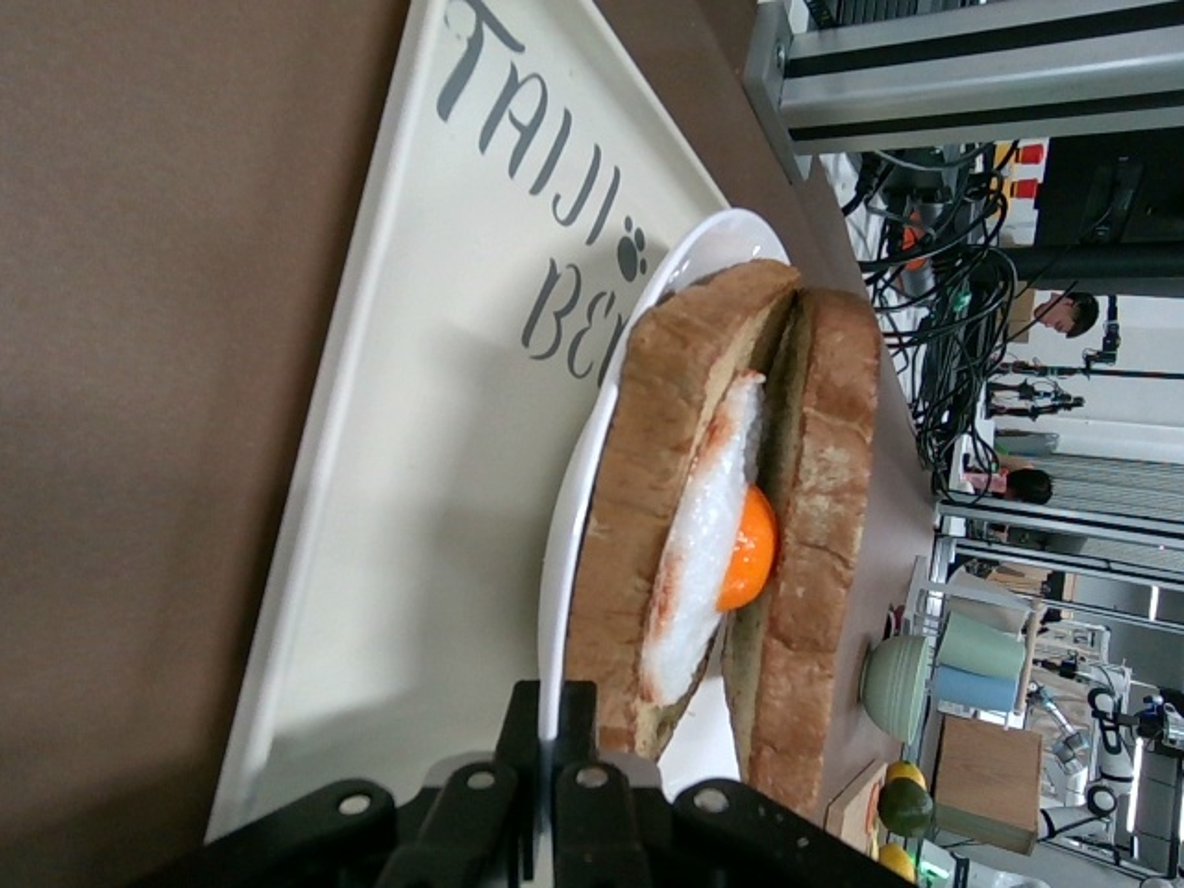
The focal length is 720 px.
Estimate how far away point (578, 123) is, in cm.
19.3
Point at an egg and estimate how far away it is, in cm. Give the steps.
Pixel: (722, 541)
Endpoints: (668, 704), (761, 423)
Size in pixels = sqrt((761 - 668)^2 + (704 - 423)^2) = 296 px
Physical size ≈ 7.4 cm
Depth = focal length * physical size / size in pixels = 720 * 7.4 / 296 = 18.0 cm
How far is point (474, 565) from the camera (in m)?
0.179
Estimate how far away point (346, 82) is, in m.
0.133
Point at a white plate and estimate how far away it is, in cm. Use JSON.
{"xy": [729, 239], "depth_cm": 19.4}
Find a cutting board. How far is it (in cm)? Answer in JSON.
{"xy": [853, 822], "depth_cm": 75.9}
